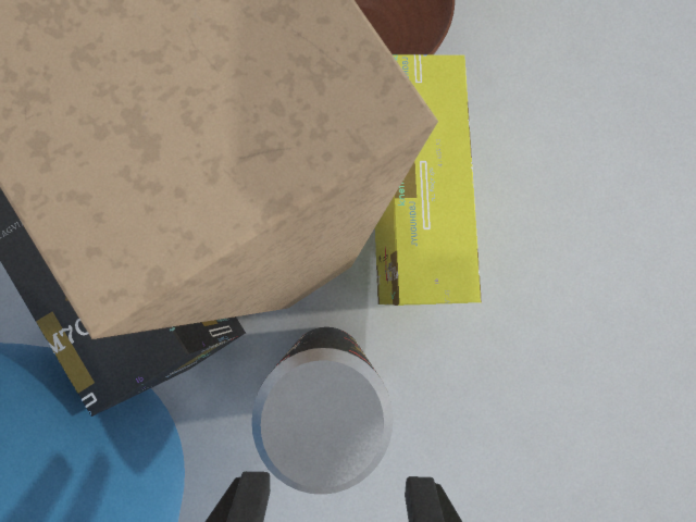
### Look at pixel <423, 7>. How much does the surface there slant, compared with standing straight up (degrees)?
42°

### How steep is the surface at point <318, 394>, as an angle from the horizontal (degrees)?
0°

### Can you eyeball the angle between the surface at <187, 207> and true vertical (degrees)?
90°

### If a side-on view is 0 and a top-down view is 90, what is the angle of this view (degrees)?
84°

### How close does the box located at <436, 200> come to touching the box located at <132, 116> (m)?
0.02 metres

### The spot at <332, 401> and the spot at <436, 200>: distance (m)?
0.12 metres

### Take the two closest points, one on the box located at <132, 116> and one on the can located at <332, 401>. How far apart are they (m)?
0.02 metres

